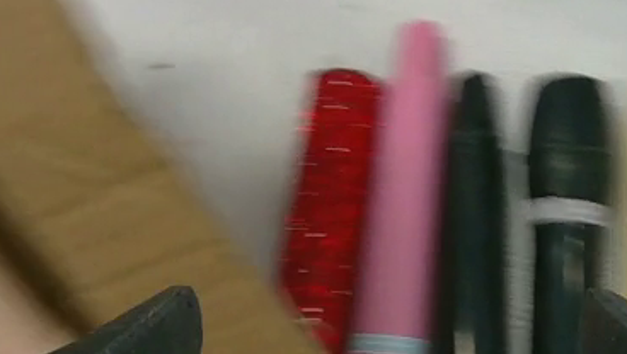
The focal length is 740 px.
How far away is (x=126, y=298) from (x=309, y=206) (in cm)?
14.4

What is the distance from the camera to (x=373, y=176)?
0.365 m

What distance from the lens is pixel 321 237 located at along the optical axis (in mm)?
359

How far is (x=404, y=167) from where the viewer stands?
1.178ft

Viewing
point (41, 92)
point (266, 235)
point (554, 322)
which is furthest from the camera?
point (266, 235)

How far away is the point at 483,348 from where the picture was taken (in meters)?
0.323

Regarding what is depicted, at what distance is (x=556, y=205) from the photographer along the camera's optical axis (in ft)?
1.062

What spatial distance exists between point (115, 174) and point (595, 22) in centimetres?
27.1

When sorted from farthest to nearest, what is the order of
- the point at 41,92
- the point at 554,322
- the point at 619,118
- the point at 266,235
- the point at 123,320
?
the point at 266,235
the point at 619,118
the point at 554,322
the point at 41,92
the point at 123,320

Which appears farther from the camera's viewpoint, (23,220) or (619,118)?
(619,118)

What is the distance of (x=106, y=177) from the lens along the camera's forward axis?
0.723ft

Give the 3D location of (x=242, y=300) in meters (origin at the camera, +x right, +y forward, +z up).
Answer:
(-0.020, 0.224, -0.037)

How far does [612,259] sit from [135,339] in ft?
0.883

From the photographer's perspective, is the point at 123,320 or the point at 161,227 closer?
the point at 123,320

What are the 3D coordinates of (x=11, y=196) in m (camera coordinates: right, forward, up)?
(-0.089, 0.231, -0.006)

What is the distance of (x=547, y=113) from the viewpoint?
336 mm

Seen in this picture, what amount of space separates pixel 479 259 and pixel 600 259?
2.15 inches

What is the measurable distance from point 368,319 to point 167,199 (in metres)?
0.152

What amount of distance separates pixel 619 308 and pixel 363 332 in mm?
225

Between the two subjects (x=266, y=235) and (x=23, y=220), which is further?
(x=266, y=235)

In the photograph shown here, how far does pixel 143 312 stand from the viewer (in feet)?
0.426

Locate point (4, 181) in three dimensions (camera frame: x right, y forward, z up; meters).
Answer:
(-0.090, 0.229, -0.002)

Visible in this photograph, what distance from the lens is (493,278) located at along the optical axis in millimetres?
333
